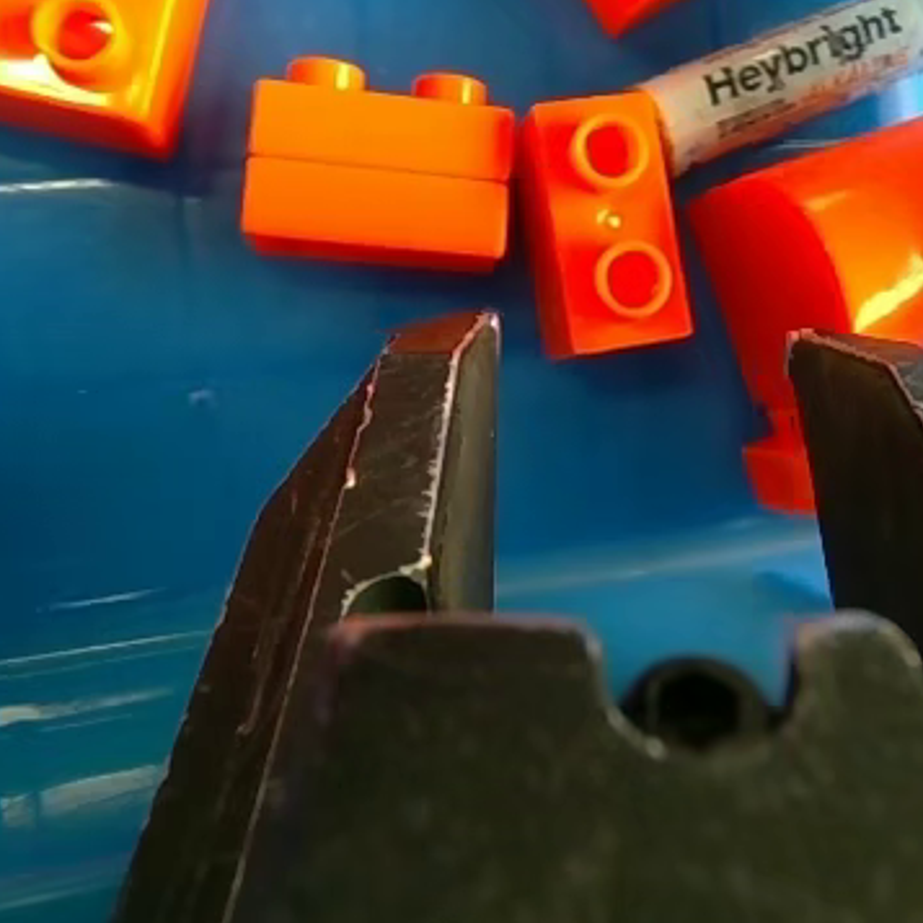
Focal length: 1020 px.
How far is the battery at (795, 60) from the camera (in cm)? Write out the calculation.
Actual size ≈ 1.3 cm
Endpoints: (781, 25), (816, 114)
Size in pixels = √((816 - 781)² + (114 - 25)²) = 96 px
Distance = focal length · actual size / size in pixels = 1020 · 1.3 / 96 = 13.8 cm
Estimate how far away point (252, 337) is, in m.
0.131
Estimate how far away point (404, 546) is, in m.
0.068
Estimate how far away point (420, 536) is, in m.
0.068
